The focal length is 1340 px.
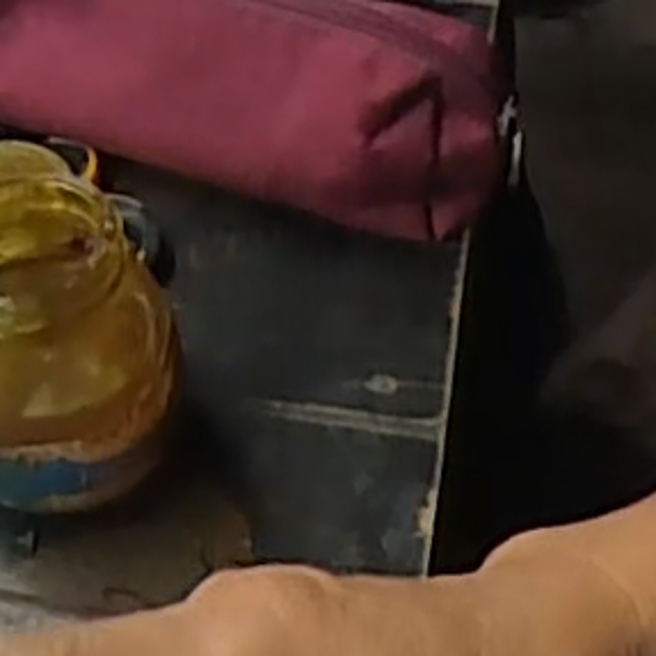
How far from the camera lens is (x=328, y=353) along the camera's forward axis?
43.2cm

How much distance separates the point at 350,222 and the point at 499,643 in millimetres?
227

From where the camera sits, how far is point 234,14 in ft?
1.450

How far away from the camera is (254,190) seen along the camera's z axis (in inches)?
18.00

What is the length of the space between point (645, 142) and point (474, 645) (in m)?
1.304

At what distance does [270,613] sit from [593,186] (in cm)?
127.5

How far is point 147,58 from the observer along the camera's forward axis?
0.455 metres

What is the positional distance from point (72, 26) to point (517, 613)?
29.1cm

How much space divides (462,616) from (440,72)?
0.216 m

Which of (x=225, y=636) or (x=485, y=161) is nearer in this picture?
(x=225, y=636)

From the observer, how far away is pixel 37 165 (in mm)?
463

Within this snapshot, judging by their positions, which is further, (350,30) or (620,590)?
(350,30)

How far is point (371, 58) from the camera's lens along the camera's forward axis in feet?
1.391

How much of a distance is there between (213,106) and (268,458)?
123 mm

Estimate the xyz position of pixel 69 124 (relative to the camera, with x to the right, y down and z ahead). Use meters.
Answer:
(-0.093, -0.073, 0.478)

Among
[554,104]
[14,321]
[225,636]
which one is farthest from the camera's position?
[554,104]

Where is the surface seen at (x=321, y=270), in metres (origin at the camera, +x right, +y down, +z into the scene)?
(-0.002, -0.019, 0.452)

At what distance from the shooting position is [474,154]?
0.441m

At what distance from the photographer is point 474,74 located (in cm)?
42.9

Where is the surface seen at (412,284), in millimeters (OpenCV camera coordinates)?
(28, -15, 449)

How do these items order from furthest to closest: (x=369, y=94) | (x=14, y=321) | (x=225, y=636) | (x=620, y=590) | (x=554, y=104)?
1. (x=554, y=104)
2. (x=369, y=94)
3. (x=14, y=321)
4. (x=620, y=590)
5. (x=225, y=636)

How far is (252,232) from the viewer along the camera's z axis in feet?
1.528

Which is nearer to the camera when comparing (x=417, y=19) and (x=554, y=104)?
(x=417, y=19)
